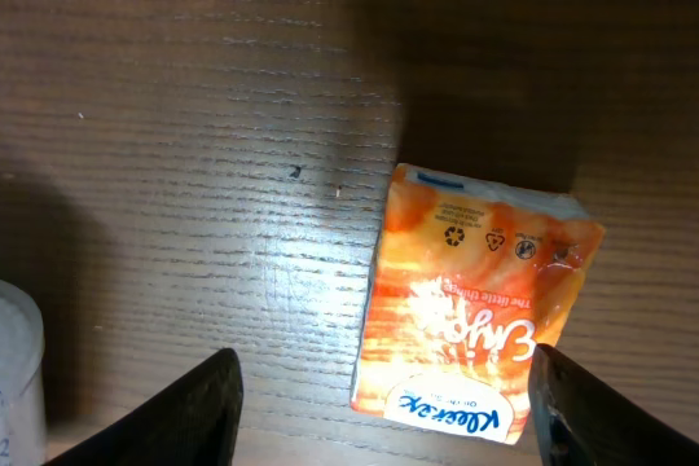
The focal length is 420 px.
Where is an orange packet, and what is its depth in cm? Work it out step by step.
Location: (487, 247)
Edges: (370, 287), (562, 325)
Size in pixels = √((562 - 370)² + (325 - 287)²) = 196 px
Physical size ≈ 4.9 cm
Depth = focal length × physical size / size in pixels = 420 × 4.9 / 196 = 10.5 cm
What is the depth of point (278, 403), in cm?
16.1
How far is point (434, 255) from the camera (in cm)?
10.2
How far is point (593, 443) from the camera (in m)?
0.069
